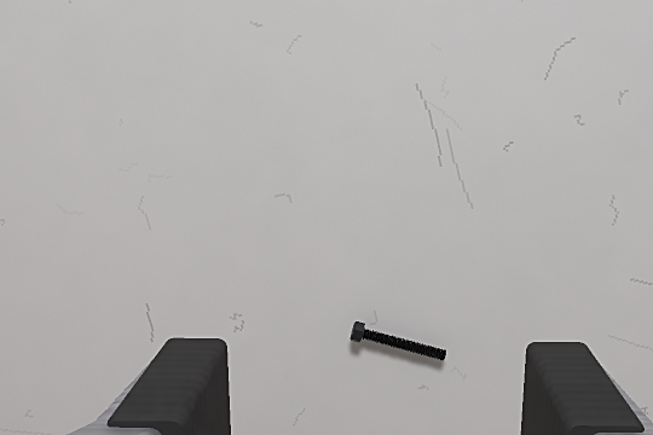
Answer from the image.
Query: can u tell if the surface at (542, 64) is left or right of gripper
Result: Right
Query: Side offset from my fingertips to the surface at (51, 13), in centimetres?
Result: 7.5 cm to the left
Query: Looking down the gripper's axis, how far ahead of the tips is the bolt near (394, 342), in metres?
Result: Roughly 0.062 m
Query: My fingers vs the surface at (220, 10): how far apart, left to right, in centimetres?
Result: 3.6 cm to the left
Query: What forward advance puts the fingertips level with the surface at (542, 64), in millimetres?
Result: Roughly 67 mm
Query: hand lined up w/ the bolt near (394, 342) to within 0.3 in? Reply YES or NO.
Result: NO
